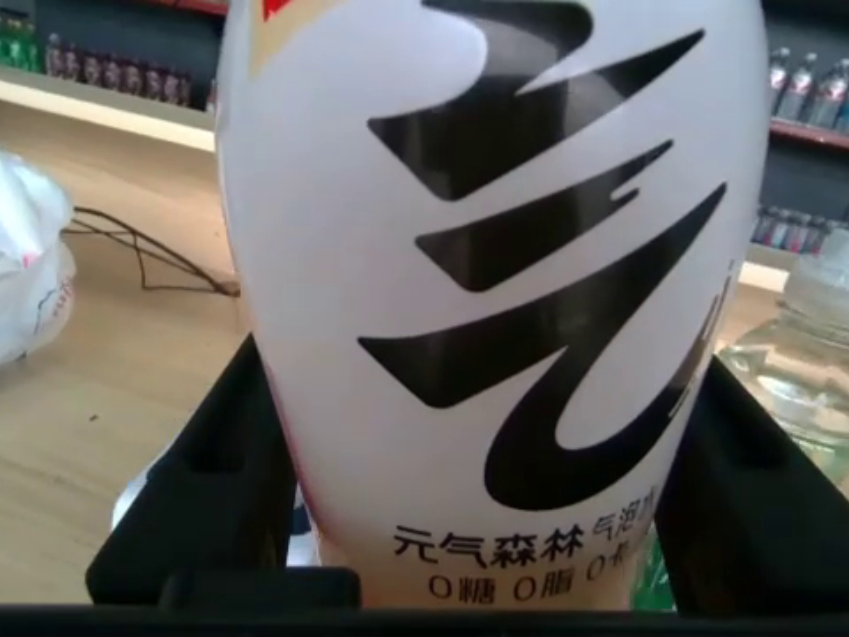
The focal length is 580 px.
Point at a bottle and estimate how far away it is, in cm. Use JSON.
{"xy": [496, 301], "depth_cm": 6.0}
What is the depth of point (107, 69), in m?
1.691
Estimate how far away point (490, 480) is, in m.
0.070
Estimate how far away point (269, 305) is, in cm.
6.9
